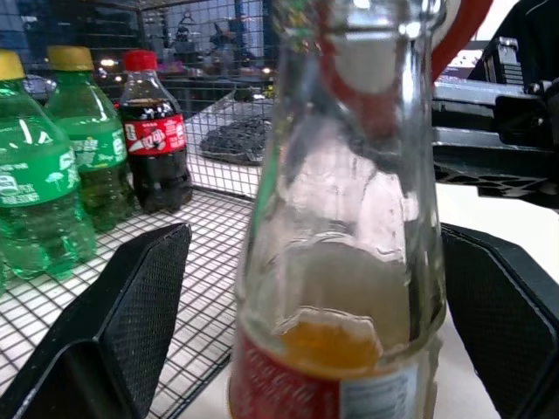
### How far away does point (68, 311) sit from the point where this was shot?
about 6.0 centimeters

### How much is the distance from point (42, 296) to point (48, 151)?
about 10.9 centimeters

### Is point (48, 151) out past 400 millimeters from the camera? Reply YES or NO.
NO

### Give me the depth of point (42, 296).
about 25.2 centimeters

